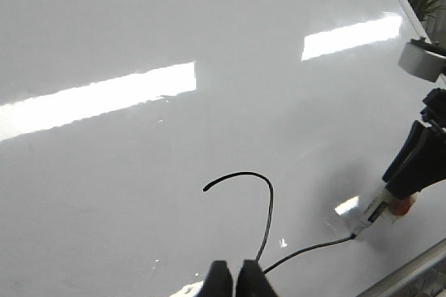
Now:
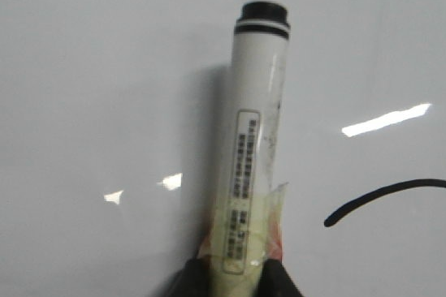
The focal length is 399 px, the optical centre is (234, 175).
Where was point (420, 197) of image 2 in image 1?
[239, 179]
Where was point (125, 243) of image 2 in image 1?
[132, 198]
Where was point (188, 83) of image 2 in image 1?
[145, 148]
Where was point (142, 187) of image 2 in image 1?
[135, 180]
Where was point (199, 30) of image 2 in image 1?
[146, 132]
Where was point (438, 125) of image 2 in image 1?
[239, 153]
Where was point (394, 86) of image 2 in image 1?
[218, 142]
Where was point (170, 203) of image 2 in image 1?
[145, 185]
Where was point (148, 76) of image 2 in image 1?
[132, 147]
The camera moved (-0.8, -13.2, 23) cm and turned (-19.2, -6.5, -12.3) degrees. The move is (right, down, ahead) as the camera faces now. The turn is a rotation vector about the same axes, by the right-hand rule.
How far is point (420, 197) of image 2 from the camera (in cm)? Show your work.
In image 1: (239, 179)
Lens distortion: small
Corrected for the turn = (239, 179) rotated by (19.2, 6.5, 12.3) degrees = (300, 47)
Parallax in y = 47 - 197 = -150 px
Pixels from centre = 47 - 175 = -128 px
Depth = (focal length * move down - pixels from centre * move ahead) / parallax = (399 * (-13.2) - (-128) * 23) / (-150) = (-5266.8 - (-2944)) / (-150) = -2322.8 / (-150) = 15.5 cm
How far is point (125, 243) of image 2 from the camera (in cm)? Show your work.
In image 1: (132, 198)
Lens distortion: small
Corrected for the turn = (132, 198) rotated by (19.2, 6.5, 12.3) degrees = (188, 45)
Parallax in y = 45 - 243 = -198 px
Pixels from centre = 45 - 175 = -130 px
Depth = (focal length * move down - pixels from centre * move ahead) / parallax = (399 * (-13.2) - (-130) * 23) / (-198) = (-5266.8 - (-2990)) / (-198) = -2276.8 / (-198) = 11.5 cm
